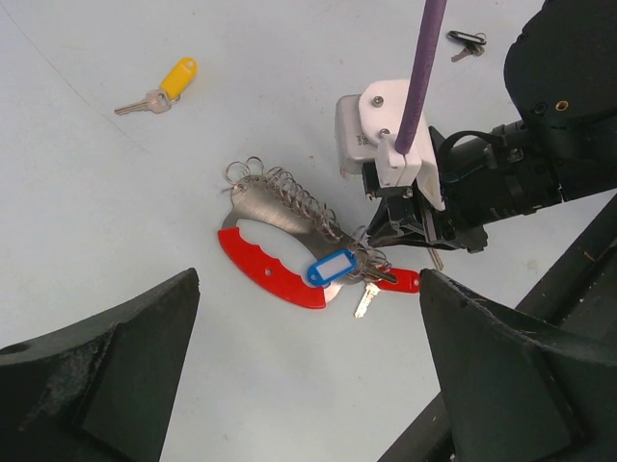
If the gripper drifted off the tiny key @ 157,101 and ended up over the red grip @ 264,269, which way did it drift, right or left?
A) right B) left
A
To get the yellow-capped key @ 183,72 sliding toward the blue-tagged key @ 341,262, which side of it do I hit, left or right, camera view?
A) right B) left
B
Which side of the tiny key @ 157,101, right or left in the camera view, faces away from the red grip?
A) left B) right
A
With a gradient filter shading the upper part of the frame, which of the yellow-capped key @ 183,72 or the red grip receives heavier shading?
A) the yellow-capped key B) the red grip
A
Suppose the blue-tagged key @ 341,262 is dragged straight away from the yellow-capped key @ 183,72. Which way does it move in the camera's view, right or left?
A) right B) left
A
